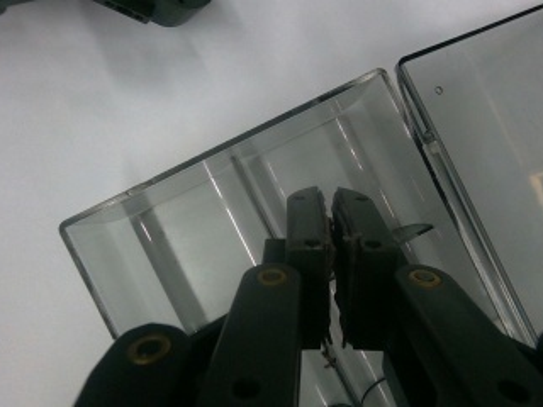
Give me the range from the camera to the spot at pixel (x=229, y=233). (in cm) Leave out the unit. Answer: 16.8
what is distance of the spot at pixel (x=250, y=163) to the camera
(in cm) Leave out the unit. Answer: 16.7
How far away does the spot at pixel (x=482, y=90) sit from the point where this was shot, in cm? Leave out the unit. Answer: 16.8
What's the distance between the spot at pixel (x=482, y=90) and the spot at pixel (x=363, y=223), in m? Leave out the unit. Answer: 0.127
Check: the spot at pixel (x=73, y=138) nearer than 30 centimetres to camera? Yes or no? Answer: yes
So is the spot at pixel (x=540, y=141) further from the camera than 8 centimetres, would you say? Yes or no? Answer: yes
